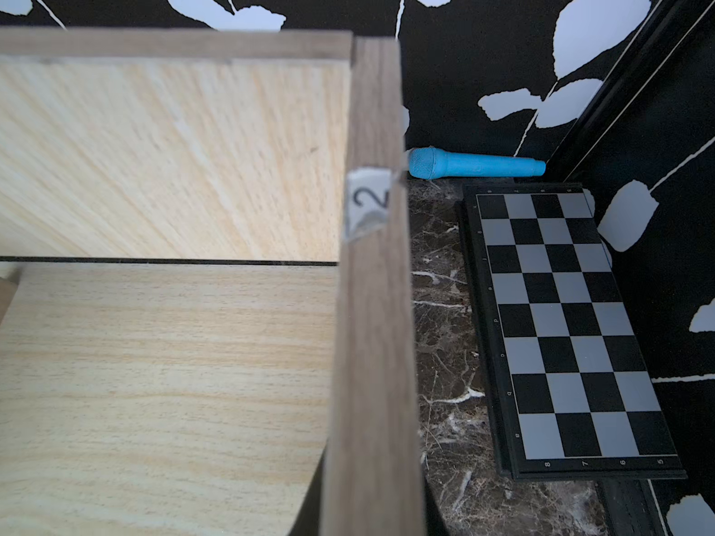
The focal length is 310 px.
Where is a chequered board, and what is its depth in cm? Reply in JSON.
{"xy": [583, 421], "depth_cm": 33.2}
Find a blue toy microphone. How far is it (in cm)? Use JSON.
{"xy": [431, 162], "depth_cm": 48.1}
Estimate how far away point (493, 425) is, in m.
0.355
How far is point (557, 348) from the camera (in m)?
0.362
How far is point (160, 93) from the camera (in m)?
0.081
